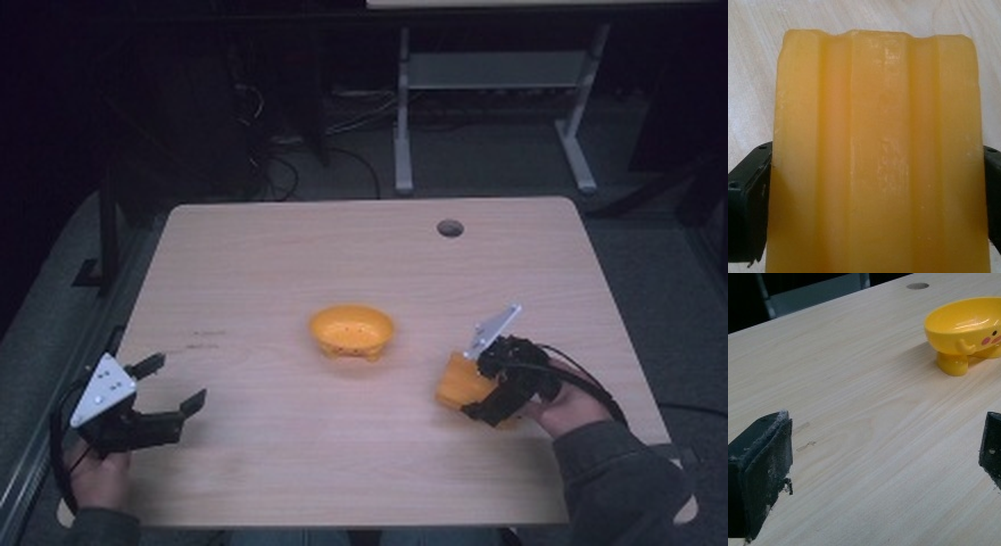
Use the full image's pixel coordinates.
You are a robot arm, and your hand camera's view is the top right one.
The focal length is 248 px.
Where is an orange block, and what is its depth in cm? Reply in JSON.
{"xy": [875, 154], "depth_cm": 7.5}
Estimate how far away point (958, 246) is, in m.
0.074
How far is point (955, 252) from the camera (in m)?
0.073
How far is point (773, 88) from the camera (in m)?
0.143
